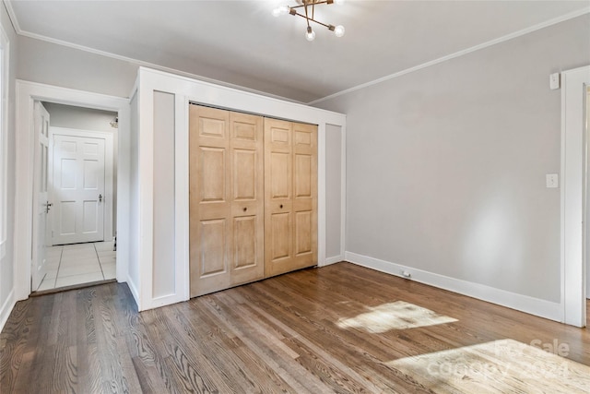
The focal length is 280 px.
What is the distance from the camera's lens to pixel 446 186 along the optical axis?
3168 millimetres

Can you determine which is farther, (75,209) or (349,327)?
(75,209)

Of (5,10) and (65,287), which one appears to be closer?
(5,10)

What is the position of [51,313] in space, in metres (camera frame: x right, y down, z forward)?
(-2.21, 1.05, 2.51)

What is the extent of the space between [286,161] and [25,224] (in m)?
2.85

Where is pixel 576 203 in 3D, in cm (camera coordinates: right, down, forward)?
(237, 5, 233)

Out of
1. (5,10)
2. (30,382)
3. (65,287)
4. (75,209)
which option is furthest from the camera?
(75,209)

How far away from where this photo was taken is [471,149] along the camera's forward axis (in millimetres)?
2951

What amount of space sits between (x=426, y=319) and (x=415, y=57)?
2760mm

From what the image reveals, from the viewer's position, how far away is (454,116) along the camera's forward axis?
3.08 m

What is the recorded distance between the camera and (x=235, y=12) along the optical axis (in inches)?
91.4

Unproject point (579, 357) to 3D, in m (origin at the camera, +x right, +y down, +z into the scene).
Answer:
(1.95, 1.10, 1.90)

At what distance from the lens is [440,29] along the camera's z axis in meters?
2.58

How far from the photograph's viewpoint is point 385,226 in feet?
12.4

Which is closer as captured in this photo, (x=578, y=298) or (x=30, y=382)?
(x=30, y=382)

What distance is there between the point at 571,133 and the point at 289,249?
3.06 meters

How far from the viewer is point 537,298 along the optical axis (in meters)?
2.54

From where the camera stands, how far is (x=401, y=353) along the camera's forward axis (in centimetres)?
195

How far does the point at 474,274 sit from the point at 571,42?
2.26 m

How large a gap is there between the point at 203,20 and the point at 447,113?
2699 mm

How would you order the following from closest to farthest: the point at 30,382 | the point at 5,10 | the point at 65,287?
the point at 30,382, the point at 5,10, the point at 65,287

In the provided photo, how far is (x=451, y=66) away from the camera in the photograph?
10.1 feet

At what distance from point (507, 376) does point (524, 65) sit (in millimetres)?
2635
